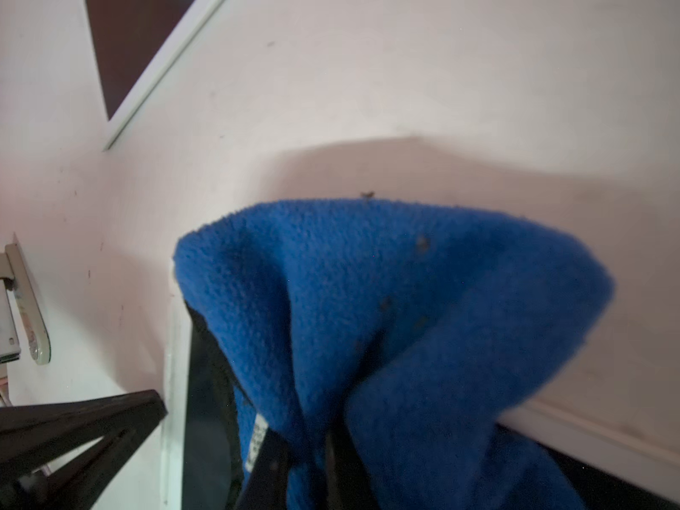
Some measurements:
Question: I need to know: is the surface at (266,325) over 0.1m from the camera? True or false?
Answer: false

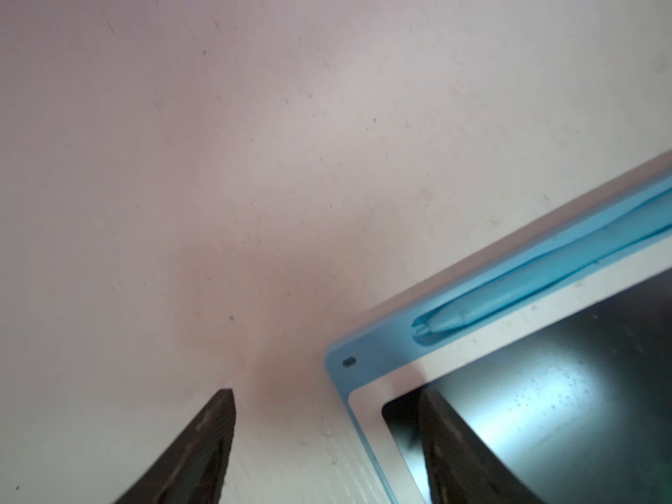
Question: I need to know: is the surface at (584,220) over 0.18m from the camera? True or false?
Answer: false

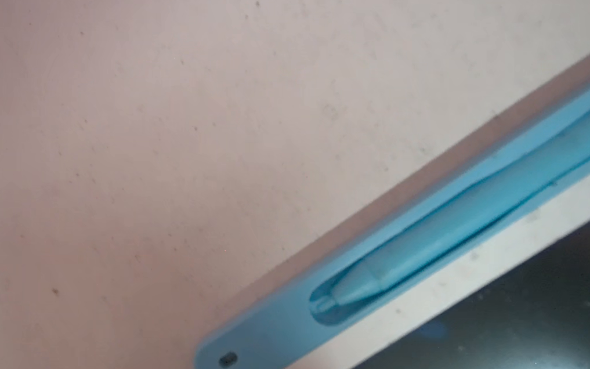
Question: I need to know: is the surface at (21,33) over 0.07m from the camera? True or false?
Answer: true

